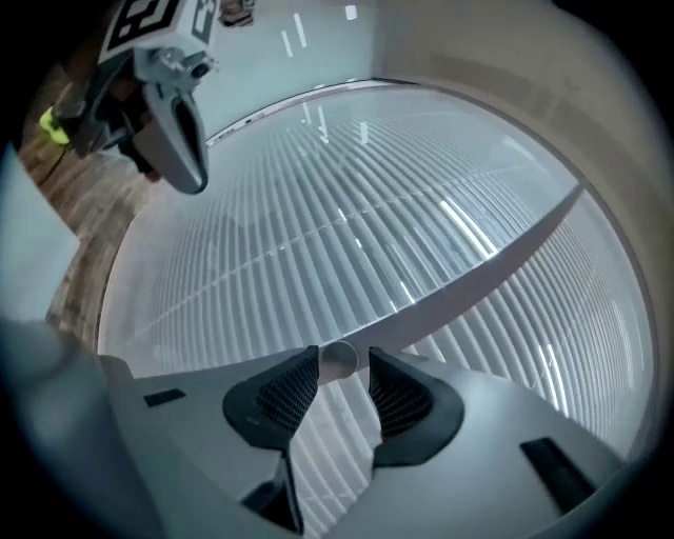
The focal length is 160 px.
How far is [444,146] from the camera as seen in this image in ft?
0.89

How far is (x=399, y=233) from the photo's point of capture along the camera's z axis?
0.658ft

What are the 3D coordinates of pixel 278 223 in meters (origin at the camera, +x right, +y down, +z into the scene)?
(-0.097, -0.071, 0.247)

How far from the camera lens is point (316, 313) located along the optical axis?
173 mm

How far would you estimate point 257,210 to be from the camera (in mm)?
274

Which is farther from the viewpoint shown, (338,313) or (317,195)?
(317,195)

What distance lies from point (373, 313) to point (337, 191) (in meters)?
0.21

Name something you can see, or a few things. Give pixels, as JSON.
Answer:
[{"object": "round knob", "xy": [339, 362]}]

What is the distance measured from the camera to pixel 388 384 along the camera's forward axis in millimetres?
73

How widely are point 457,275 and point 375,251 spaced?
102 millimetres

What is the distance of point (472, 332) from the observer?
0.411 feet

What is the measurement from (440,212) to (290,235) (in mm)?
226

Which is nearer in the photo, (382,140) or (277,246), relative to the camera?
(277,246)

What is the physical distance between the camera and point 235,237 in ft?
0.83

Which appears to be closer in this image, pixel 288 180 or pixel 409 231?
pixel 409 231

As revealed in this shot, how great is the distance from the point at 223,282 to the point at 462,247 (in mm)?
341

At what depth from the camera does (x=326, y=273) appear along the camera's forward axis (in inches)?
7.60

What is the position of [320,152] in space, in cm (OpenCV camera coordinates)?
(-4.1, -27.5, 33.1)
